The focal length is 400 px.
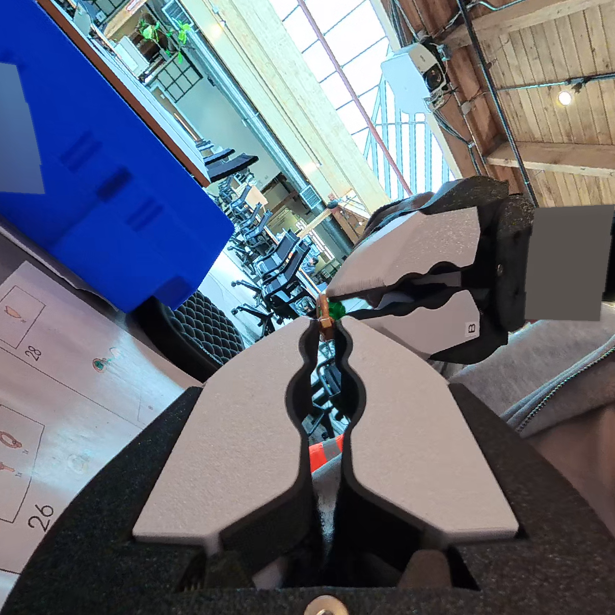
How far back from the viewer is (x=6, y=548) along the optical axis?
0.12 meters

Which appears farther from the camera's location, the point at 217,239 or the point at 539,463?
the point at 217,239

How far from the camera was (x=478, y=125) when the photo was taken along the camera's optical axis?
431.3 cm

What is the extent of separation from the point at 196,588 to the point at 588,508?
65 mm

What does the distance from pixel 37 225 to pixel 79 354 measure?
9.2 centimetres

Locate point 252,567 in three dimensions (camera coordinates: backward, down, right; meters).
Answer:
(-0.067, 0.047, -0.010)

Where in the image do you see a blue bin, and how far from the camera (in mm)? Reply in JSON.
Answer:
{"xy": [59, 106], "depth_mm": 244}

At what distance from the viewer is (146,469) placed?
0.07 m

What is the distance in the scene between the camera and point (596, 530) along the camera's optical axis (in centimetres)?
5.8

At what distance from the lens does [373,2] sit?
3.94 m

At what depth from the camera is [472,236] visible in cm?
18.8

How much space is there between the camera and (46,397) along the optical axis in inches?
7.28

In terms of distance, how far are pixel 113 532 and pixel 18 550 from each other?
0.311ft

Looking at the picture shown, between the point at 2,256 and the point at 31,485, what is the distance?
0.16m

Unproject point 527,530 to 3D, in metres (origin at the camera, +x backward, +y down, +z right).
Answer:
(-0.058, 0.036, 0.036)

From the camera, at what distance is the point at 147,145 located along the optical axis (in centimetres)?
25.8
